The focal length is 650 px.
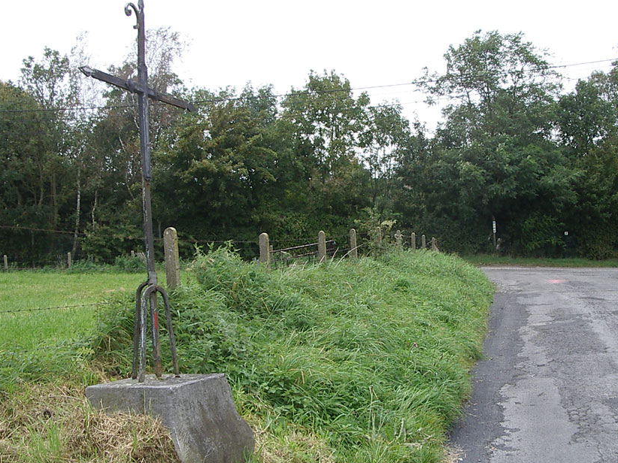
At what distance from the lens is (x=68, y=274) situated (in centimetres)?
2352

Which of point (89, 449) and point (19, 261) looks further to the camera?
point (19, 261)

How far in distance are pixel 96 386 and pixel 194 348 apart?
1183 mm

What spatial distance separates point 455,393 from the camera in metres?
6.52

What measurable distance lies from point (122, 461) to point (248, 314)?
128 inches

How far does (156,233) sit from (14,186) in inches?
321

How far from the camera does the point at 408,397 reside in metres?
5.90

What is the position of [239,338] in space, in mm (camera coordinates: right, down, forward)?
(-636, 979, 5994)

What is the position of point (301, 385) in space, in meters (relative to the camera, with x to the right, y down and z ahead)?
(-0.06, 1.30, 5.51)

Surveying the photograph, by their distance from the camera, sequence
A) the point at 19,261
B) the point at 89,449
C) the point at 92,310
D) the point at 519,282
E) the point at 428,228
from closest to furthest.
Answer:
1. the point at 89,449
2. the point at 92,310
3. the point at 519,282
4. the point at 19,261
5. the point at 428,228

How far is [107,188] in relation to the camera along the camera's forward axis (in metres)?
37.0

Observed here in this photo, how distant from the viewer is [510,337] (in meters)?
10.2

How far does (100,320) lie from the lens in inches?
232

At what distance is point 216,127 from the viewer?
31693 millimetres

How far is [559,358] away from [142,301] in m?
5.95

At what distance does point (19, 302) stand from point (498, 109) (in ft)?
102

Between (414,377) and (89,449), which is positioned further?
(414,377)

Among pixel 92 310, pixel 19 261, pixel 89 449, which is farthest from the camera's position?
pixel 19 261

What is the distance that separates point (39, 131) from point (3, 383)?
108 feet

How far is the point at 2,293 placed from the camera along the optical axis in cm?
1404

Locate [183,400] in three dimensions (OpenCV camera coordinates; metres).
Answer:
(-0.80, 1.08, 4.19)

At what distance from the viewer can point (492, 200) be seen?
36123mm
